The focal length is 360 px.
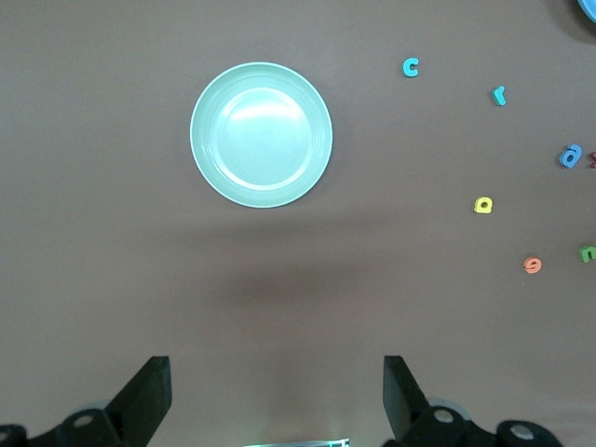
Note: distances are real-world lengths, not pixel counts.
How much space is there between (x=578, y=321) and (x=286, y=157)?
22.65 inches

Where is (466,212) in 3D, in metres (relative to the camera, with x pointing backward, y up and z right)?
(-0.565, 0.023, 0.260)

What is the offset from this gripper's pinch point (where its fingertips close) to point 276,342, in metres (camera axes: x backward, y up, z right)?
(-0.432, -0.128, -0.031)

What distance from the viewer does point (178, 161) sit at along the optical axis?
524 mm

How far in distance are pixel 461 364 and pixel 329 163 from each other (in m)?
0.420

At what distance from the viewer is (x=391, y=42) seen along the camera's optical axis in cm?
50.3

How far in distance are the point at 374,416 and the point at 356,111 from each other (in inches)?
20.54

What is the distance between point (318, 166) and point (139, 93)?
0.886ft

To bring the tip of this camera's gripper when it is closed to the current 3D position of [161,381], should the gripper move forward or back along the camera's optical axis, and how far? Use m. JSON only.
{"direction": "back", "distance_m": 0.022}

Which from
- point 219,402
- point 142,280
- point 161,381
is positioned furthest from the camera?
point 219,402

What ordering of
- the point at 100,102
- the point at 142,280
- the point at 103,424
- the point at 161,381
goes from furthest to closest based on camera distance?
the point at 142,280, the point at 100,102, the point at 161,381, the point at 103,424

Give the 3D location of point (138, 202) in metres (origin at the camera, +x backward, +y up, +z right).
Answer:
(-0.534, 0.037, -0.242)

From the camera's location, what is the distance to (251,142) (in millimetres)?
518

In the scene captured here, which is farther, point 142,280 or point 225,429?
point 225,429

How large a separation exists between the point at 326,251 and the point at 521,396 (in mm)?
455

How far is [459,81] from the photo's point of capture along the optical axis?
52.0 centimetres

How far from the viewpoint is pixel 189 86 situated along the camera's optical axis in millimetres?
502

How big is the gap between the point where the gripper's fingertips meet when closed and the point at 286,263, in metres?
0.403

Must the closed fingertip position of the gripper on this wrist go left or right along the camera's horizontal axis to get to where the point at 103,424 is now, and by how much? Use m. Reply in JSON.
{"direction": "left", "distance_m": 0.046}

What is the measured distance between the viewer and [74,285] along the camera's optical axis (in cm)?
55.7

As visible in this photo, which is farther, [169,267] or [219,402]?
[219,402]

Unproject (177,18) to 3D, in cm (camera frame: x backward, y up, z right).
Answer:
(-48.2, 28.2, -16.6)

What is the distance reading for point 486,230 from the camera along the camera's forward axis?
57.3 cm

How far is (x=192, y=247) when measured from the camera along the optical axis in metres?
0.554

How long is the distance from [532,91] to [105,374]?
0.805m

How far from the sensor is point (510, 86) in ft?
1.724

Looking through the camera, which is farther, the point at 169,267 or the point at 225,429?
the point at 225,429
